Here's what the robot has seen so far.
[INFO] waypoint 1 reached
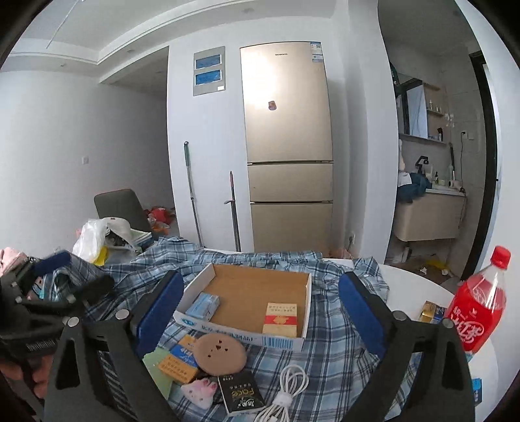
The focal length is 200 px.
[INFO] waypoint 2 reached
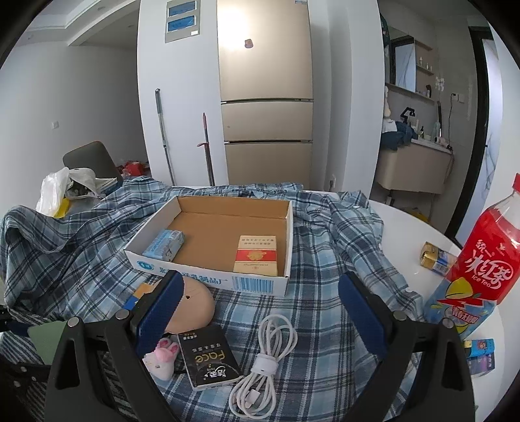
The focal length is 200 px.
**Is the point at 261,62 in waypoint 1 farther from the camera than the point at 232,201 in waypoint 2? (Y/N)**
Y

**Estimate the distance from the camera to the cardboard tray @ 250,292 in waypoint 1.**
41.7 cm

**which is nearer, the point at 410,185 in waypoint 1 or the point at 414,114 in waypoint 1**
The point at 410,185 in waypoint 1

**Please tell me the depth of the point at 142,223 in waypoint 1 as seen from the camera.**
112.8 cm

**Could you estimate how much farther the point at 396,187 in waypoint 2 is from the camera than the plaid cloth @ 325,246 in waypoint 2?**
94.6 cm

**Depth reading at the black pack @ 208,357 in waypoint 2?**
14.9 cm

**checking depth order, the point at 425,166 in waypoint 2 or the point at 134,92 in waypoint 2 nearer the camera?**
The point at 425,166 in waypoint 2

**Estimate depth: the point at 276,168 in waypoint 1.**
117.7 cm

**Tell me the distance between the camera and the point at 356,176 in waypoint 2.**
125.3 cm

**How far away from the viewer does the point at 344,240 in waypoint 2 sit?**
27.7 cm

